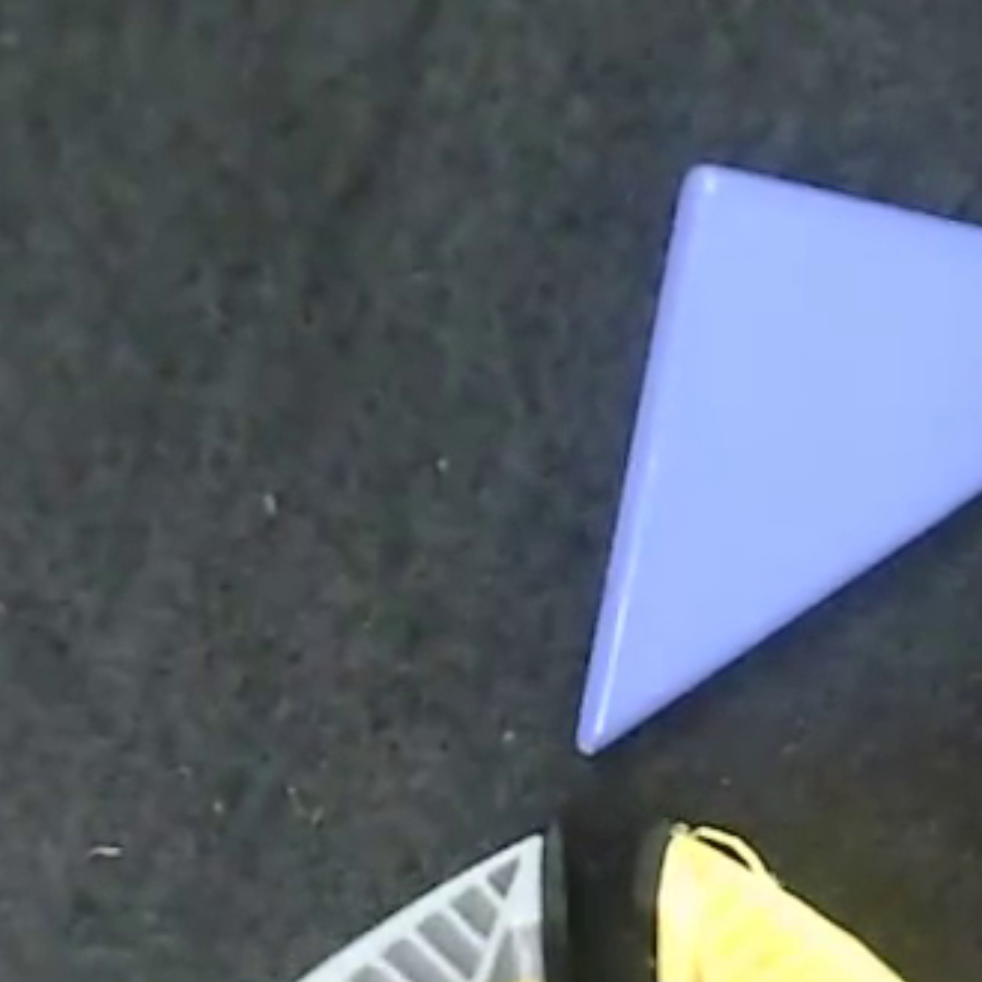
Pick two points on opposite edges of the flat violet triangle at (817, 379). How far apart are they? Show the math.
Physical size ≈ 3.5 cm
Edge pixels: (683, 181), (921, 532)
Size in pixels = √((921 - 683)² + (532 - 181)²) = 424 px
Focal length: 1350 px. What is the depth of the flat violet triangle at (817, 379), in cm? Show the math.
Distance from the camera = focal length × physical size / size in pixels = 1350 × 3.5 / 424 = 11.1 cm
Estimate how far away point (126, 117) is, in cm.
11.1
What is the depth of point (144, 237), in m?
0.112
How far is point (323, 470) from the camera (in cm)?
11.7
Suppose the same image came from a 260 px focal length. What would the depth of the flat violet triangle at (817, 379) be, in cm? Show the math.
Distance from the camera = focal length × physical size / size in pixels = 260 × 3.5 / 424 = 2.1 cm
